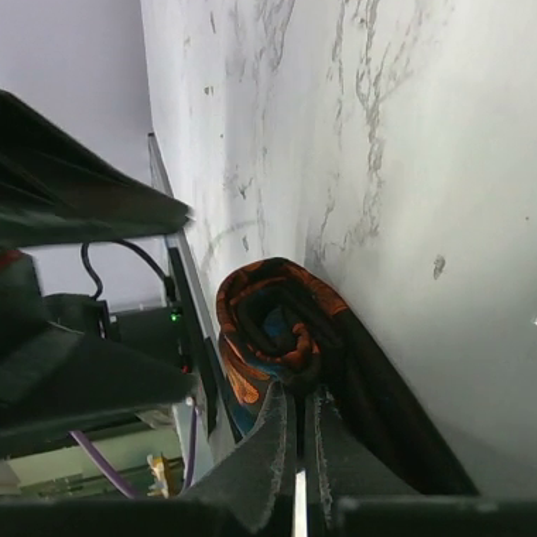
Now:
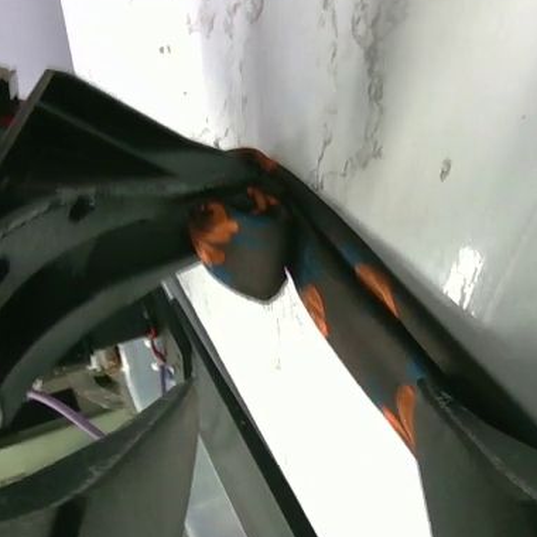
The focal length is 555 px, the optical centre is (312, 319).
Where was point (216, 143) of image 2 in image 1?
[243, 192]
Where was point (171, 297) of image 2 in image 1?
[205, 335]
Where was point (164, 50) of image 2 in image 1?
[208, 90]
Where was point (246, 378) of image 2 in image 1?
hidden
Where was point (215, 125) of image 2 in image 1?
[242, 172]
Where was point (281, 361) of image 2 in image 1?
hidden
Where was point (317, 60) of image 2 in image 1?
[324, 116]
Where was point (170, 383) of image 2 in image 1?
[199, 421]
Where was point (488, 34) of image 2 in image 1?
[491, 106]
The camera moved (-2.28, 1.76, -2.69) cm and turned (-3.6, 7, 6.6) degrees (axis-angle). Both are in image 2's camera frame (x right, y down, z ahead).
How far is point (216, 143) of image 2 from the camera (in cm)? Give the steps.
Same point in image 1: (243, 192)
Lens distortion: small
Without the rotation = (243, 192) rotated by (3.6, -7, -6.6) degrees = (154, 164)
Parallax in x = 154 - 216 = -62 px
Pixels from centre = 154 - 312 = -158 px
Depth = (focal length * move right - pixels from centre * move ahead) / parallax = (555 * (-2.28) - (-158) * (-2.69)) / (-62) = (-1265.4 - 425.02) / (-62) = -1690.42 / (-62) = 27.3 cm
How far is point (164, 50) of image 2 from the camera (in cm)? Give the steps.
Same point in image 1: (208, 90)
Lens distortion: small
Without the rotation = (208, 90) rotated by (3.6, -7, -6.6) degrees = (102, 58)
Parallax in x = 102 - 164 = -62 px
Pixels from centre = 102 - 312 = -210 px
Depth = (focal length * move right - pixels from centre * move ahead) / parallax = (555 * (-2.28) - (-210) * (-2.69)) / (-62) = (-1265.4 - 564.9) / (-62) = -1830.3 / (-62) = 29.5 cm
